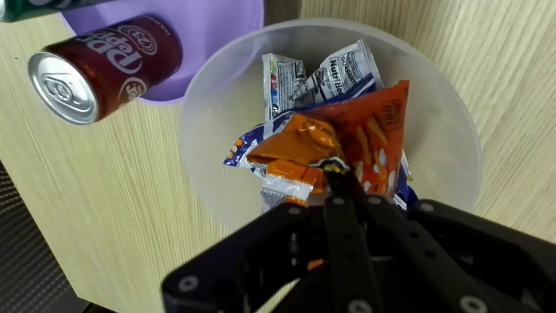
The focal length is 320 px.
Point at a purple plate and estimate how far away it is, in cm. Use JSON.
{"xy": [209, 22], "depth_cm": 26.9}
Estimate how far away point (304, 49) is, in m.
0.26
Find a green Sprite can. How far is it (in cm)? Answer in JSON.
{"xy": [18, 13], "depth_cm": 19.9}
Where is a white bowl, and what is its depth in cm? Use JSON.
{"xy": [223, 102], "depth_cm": 25.8}
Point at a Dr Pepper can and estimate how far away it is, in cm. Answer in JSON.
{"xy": [93, 71], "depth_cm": 20.8}
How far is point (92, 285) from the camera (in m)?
0.67
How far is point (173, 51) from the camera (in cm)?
27.5
